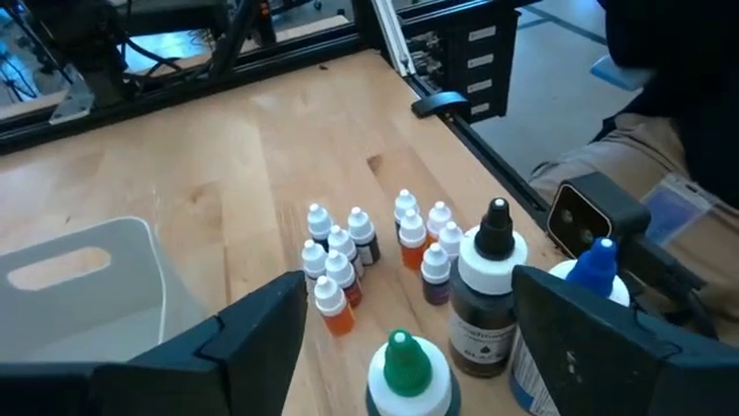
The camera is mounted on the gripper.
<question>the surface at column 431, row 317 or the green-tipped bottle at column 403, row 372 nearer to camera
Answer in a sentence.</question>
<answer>Looking at the surface at column 431, row 317 and the green-tipped bottle at column 403, row 372, what sits nearer the lens is the green-tipped bottle at column 403, row 372.</answer>
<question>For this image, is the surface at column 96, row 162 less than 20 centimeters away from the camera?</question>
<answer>No</answer>
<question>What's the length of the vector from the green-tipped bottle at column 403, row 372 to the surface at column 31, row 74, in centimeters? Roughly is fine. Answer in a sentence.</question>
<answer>In the real scene, the green-tipped bottle at column 403, row 372 and the surface at column 31, row 74 are separated by 386 centimeters, point to point.</answer>
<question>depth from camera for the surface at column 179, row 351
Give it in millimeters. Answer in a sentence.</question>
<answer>The distance from the camera to the surface at column 179, row 351 is 61 millimeters.</answer>
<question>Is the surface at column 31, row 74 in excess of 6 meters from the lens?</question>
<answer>No</answer>
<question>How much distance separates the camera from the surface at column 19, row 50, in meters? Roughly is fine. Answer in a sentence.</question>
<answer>The surface at column 19, row 50 is at a depth of 2.78 meters.</answer>
